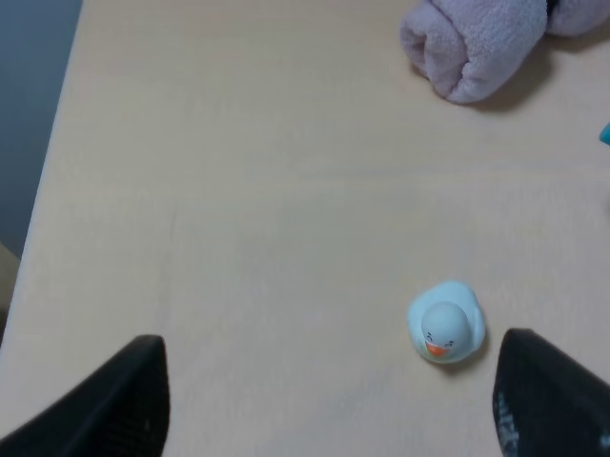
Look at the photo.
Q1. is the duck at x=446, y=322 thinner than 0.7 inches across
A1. No

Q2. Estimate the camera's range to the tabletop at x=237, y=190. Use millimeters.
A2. Around 435 millimeters.

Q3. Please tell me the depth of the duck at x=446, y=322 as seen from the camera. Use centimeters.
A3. Depth: 33.4 centimeters.

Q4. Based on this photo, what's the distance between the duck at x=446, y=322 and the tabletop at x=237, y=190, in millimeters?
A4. Roughly 185 millimeters in a straight line.

